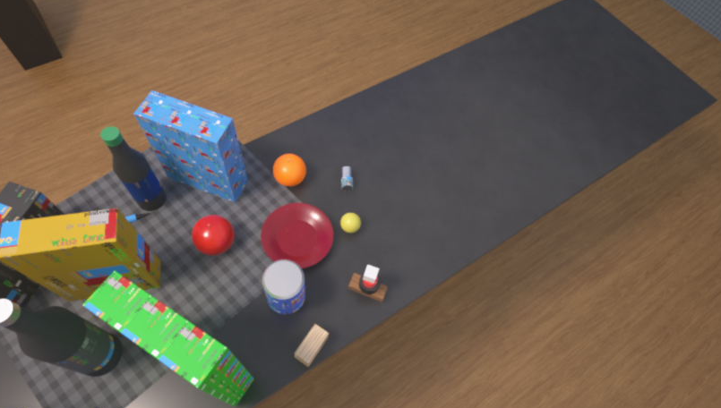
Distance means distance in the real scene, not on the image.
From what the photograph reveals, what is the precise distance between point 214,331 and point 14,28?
176.9cm

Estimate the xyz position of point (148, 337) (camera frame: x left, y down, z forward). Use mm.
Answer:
(262, 165, 553)

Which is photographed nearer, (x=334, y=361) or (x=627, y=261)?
(x=334, y=361)

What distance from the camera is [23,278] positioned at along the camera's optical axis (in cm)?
81.1

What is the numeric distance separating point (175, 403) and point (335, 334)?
304mm

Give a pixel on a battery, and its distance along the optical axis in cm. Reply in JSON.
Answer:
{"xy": [347, 178], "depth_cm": 100.7}

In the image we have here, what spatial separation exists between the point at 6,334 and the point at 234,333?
406 mm

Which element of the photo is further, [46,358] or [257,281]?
[257,281]

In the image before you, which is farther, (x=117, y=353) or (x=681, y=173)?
(x=681, y=173)

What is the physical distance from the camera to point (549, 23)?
1.356m

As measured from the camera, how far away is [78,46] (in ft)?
6.812

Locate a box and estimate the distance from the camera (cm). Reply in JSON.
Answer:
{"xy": [193, 145], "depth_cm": 82.3}

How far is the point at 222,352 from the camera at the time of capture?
1.816 feet

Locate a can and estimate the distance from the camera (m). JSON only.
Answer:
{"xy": [284, 286], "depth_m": 0.791}

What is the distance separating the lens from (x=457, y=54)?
1.260 metres

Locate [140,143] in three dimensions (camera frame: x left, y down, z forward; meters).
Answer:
(0.913, -0.250, 1.862)

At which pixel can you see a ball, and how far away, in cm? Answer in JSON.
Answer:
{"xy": [350, 223], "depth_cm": 93.9}

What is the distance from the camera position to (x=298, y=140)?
107.4 centimetres

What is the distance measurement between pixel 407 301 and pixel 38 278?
0.654 metres

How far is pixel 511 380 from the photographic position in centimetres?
155.9

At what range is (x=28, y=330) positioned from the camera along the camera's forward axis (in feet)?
1.931
